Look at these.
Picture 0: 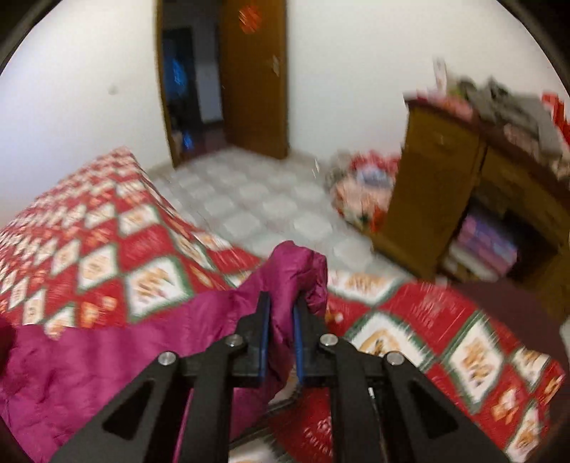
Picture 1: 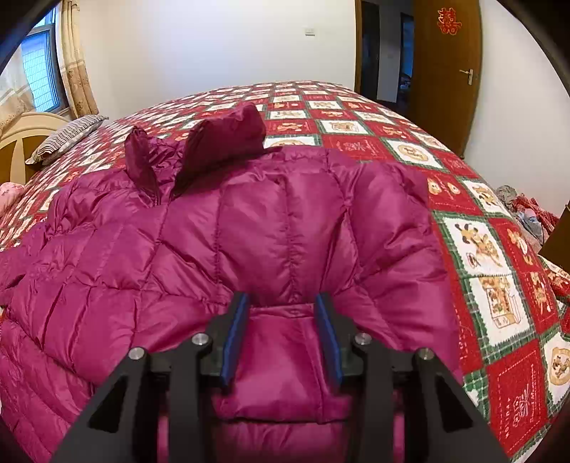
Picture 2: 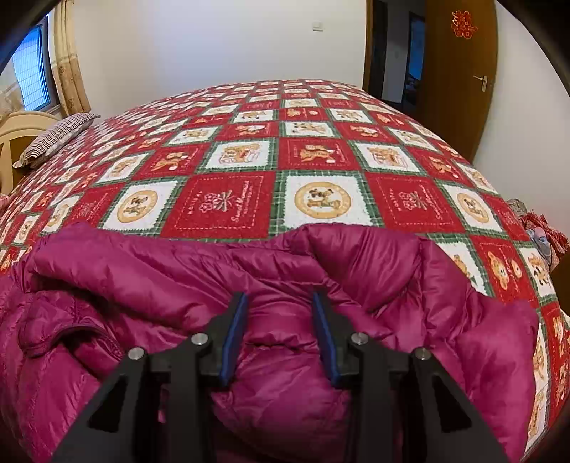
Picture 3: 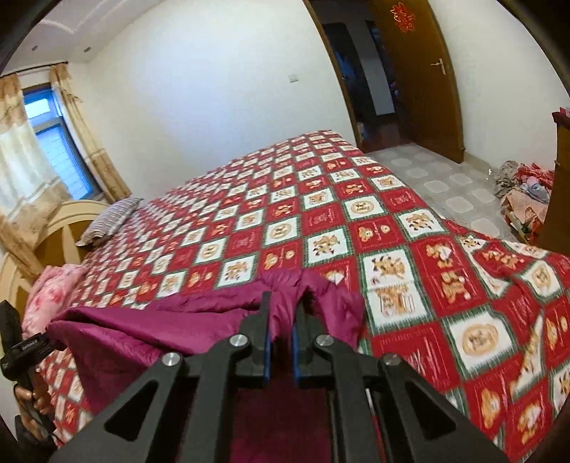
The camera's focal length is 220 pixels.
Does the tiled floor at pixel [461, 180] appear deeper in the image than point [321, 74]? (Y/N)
N

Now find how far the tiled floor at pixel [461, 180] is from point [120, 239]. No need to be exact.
around 2.4 m

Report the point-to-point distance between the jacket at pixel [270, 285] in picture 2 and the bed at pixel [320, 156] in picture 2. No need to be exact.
around 0.2 m

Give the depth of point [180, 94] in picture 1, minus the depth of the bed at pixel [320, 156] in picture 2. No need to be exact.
1.3 m

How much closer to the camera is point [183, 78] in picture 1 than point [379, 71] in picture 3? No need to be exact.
1.2 m

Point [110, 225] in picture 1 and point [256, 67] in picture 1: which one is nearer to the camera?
point [110, 225] in picture 1

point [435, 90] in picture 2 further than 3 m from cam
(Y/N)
N

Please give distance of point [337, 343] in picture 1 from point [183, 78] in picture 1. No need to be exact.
around 2.2 m

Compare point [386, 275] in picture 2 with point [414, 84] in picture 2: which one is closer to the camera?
point [386, 275] in picture 2

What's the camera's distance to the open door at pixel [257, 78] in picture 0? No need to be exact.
around 1.6 m

